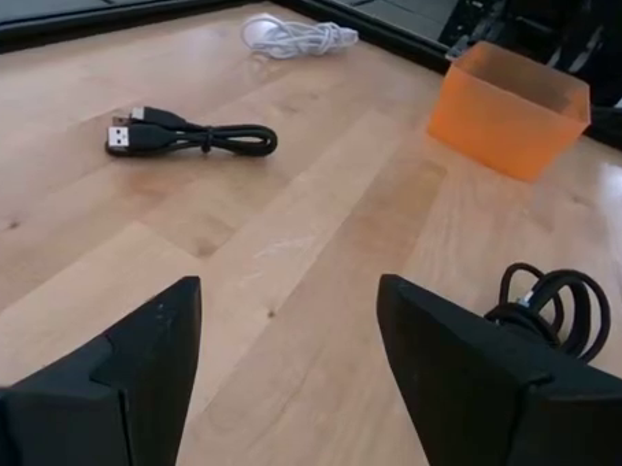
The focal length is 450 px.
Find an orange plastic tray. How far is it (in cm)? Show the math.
Location: (511, 110)
Opposite edges: (443, 86), (575, 140)
Apparent size = √((575 - 443)² + (140 - 86)²) = 143 px
Actual size ≈ 11.8 cm
Distance = focal length · actual size / apparent size = 450 · 11.8 / 143 = 37.1 cm
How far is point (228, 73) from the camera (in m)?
0.44
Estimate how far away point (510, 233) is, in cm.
34.1
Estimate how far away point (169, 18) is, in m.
0.52
